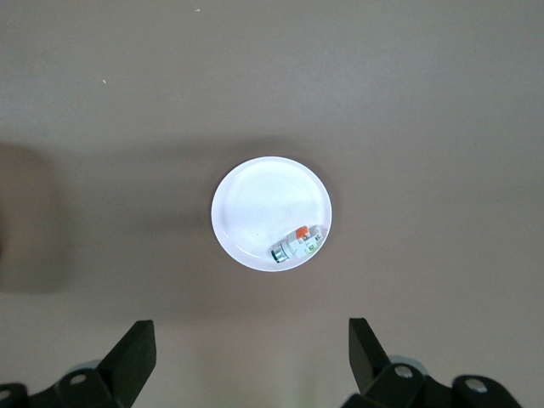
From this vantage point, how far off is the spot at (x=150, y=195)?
51.6 cm
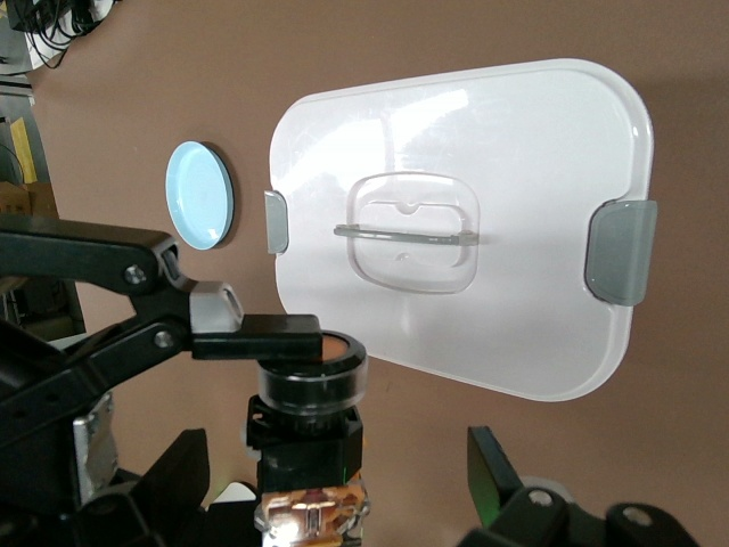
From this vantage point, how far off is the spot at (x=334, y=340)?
14.2 cm
